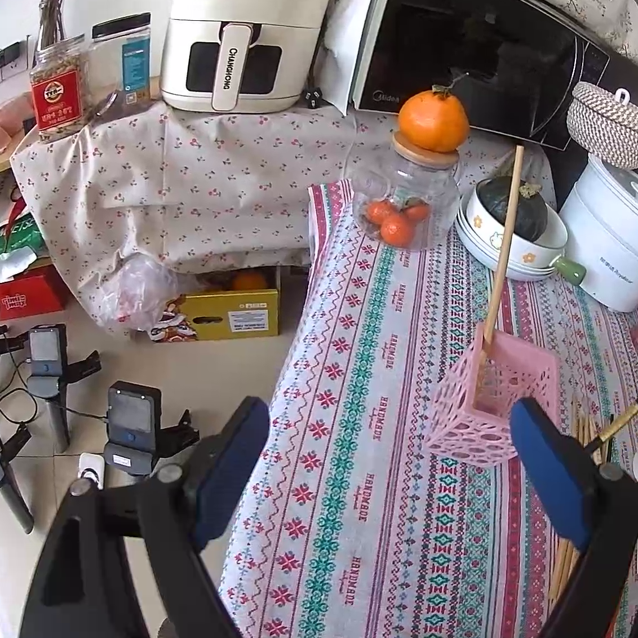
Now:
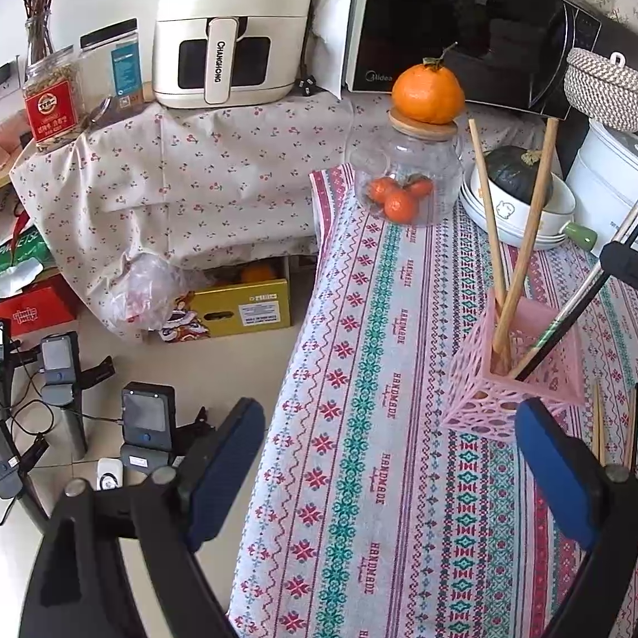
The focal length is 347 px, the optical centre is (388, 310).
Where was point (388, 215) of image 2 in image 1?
[383, 238]
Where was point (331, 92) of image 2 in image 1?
[337, 107]
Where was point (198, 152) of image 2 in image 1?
[200, 157]
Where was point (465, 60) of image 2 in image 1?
[470, 82]
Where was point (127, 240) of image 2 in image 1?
[122, 237]
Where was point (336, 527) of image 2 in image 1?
[320, 541]
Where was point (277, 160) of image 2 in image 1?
[277, 171]
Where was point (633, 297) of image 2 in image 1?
[616, 331]
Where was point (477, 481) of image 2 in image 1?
[454, 503]
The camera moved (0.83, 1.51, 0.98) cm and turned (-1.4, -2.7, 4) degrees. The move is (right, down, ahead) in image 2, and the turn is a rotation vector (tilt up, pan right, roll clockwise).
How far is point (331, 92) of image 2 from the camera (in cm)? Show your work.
Match in image 1: (337, 107)
Lens distortion: too large to triangulate
Depth ≈ 44.3 cm
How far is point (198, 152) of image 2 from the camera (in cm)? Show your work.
Match in image 1: (200, 157)
Lens distortion: too large to triangulate
Depth ≈ 39.9 cm
